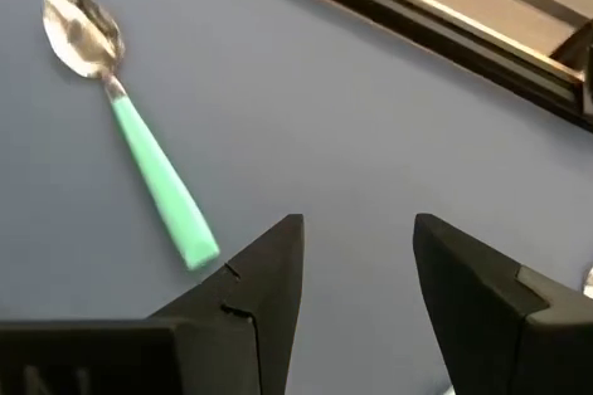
Before approaching the pale-handled spoon seen at (82, 29), how far must I move horizontally and vertically to be lined up, in centimetres?
left by 16.5cm, up by 4.8cm
The pale-handled spoon seen at (82, 29) — how far ahead of the fingertips along the approach axis, in centimetres?
16.9cm
